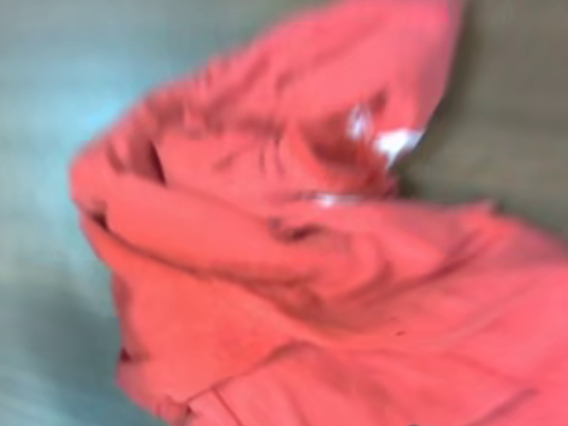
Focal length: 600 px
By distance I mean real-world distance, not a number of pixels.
Point (450, 305) and point (286, 192) sit about 9.9 centimetres from each other.
Point (334, 408) has a depth from the camera of 29.4 centimetres.
The picture puts point (465, 48) at a depth of 34.7 centimetres.
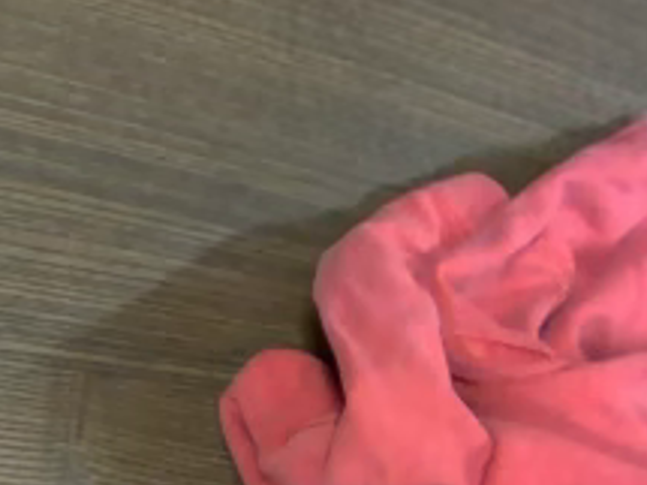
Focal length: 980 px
Point (145, 197) and point (136, 366) sit about 4.9 centimetres from each other.
Point (416, 7) has a depth from the camera of 35.3 centimetres.
The picture puts point (314, 347) at a depth of 29.4 centimetres.
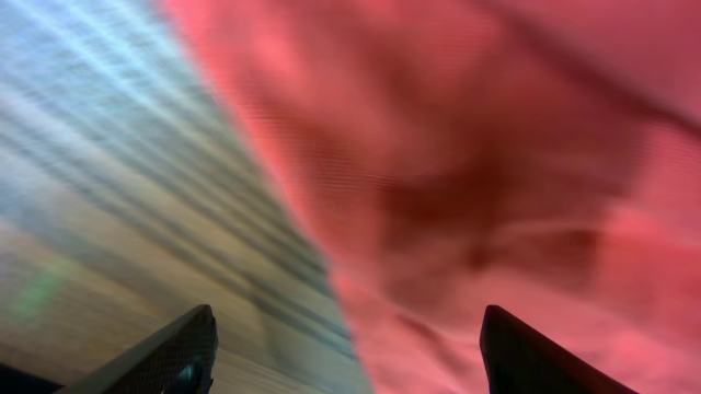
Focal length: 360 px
Point (198, 224) and point (104, 259) sit about 4.0 centimetres from each other.
Point (669, 331) has a depth from the camera of 12.0 centimetres.
The picture puts point (164, 70) at a depth of 8.1 centimetres.
